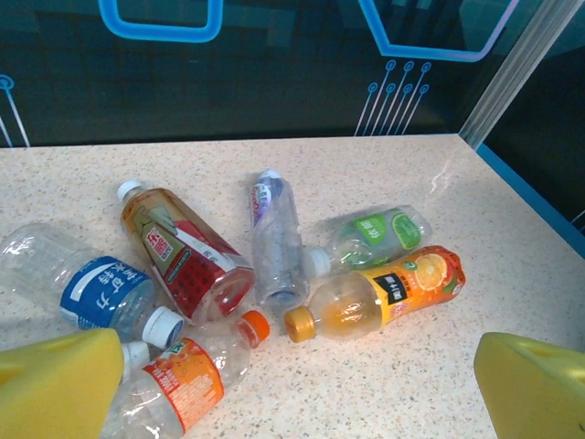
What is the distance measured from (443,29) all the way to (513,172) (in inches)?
12.19

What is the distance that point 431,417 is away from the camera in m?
0.328

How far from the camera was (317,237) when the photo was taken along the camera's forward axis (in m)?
0.451

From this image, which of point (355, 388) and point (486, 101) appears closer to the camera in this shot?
point (355, 388)

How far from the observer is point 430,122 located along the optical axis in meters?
0.697

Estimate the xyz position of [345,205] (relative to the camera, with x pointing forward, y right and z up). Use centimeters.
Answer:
(50.3, 7.6, 1.9)

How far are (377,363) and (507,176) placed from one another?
504mm

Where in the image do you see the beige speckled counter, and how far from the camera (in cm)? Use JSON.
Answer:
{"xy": [475, 230], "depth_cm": 52.7}

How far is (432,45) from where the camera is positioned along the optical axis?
56.8 cm

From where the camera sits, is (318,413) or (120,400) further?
(318,413)

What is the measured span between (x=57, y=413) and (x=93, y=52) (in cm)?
44.6

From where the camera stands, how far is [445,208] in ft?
1.800

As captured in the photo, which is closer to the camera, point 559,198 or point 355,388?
point 355,388

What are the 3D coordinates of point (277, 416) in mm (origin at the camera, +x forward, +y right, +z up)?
(301, -13, -168)

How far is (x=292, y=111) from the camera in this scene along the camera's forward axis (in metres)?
0.562

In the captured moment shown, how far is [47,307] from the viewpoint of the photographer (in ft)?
0.961

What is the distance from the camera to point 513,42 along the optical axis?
2.028ft

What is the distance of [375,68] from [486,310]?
38.8cm
